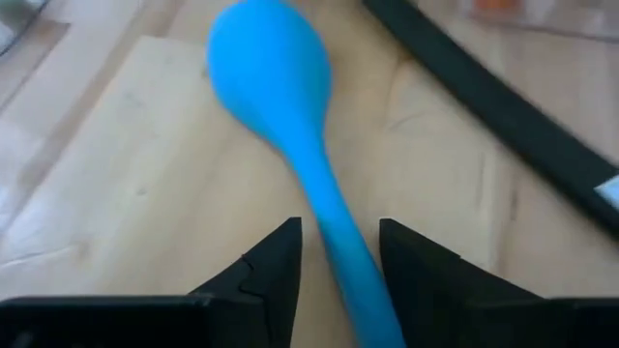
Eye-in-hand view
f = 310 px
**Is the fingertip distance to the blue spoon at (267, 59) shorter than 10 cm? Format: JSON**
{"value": true}

